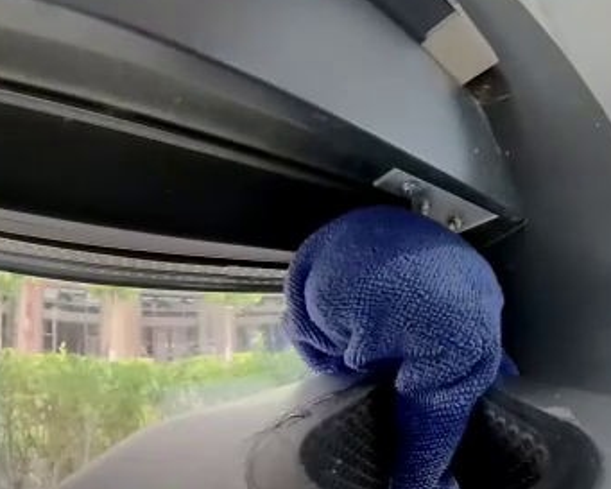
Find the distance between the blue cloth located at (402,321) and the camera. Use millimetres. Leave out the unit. 71
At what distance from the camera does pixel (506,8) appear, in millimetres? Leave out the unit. 87
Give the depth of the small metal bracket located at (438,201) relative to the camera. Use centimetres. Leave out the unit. 8.3
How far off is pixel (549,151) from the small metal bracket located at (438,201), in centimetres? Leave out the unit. 5.4
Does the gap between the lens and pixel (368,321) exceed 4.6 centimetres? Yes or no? yes
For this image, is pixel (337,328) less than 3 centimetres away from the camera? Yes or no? no
